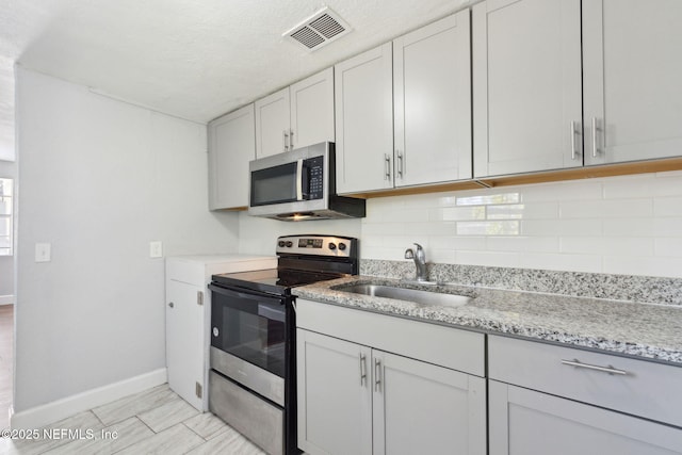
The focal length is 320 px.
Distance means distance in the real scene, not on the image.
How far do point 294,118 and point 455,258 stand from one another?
1350 mm

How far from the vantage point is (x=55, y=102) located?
207 cm

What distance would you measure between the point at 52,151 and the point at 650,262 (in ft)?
10.7

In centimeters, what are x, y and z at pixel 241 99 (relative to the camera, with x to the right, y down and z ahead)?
(-76, -98, 242)

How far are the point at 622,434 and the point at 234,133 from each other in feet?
8.95

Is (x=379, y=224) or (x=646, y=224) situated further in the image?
(x=379, y=224)

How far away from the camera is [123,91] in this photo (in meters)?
2.25

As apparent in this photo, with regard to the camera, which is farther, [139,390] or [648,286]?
[139,390]

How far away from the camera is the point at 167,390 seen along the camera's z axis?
2.43 m

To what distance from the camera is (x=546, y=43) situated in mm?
1246

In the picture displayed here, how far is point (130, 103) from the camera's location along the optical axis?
7.92 ft

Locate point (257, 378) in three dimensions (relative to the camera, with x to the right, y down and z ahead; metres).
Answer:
(-0.47, 0.85, 1.77)

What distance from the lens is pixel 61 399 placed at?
6.77ft

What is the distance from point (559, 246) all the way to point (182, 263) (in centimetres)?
235

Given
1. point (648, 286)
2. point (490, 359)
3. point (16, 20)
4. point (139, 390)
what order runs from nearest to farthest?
point (490, 359) → point (648, 286) → point (16, 20) → point (139, 390)

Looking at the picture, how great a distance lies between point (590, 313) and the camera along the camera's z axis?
1122 millimetres

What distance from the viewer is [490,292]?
1549mm

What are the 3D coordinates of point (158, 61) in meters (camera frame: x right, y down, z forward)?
(-1.08, -0.99, 1.88)

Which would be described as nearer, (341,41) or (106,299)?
(341,41)

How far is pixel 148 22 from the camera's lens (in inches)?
61.0

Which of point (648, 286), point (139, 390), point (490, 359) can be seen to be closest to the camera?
point (490, 359)

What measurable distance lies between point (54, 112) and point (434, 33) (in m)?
2.39

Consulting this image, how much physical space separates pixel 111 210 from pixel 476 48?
254 centimetres
